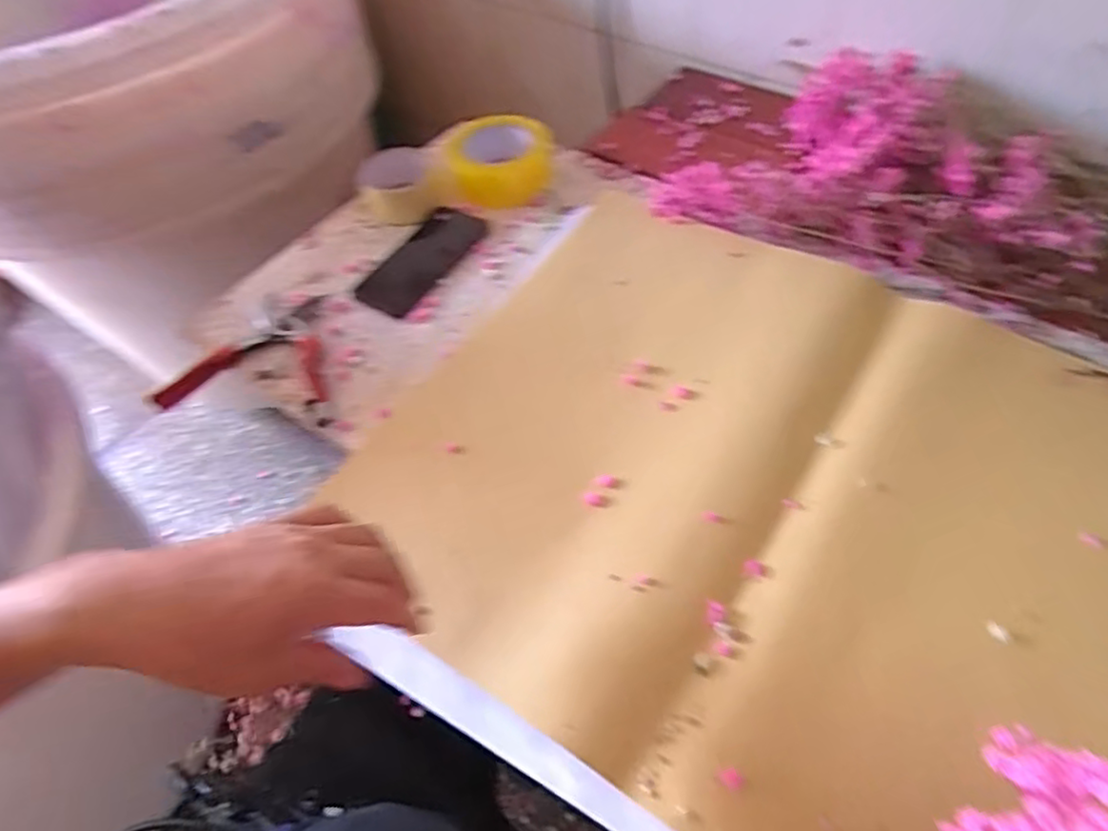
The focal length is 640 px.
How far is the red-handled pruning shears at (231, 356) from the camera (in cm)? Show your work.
Edges: (148, 399), (327, 389)
Physical size across the line of sight ~ 17.6 cm
Size in the image = sqrt((327 - 148)**2 + (399 - 389)**2) = 179 px
Distance = focal length * physical size / size in the image = 640 * 17.6 / 179 = 62.9 cm
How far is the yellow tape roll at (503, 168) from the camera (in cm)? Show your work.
Edges: (437, 162), (554, 162)
Physical size across the line of sight ~ 14.0 cm
Size in the image = 554 - 437 = 117 px
Distance = focal length * physical size / size in the image = 640 * 14.0 / 117 = 76.6 cm
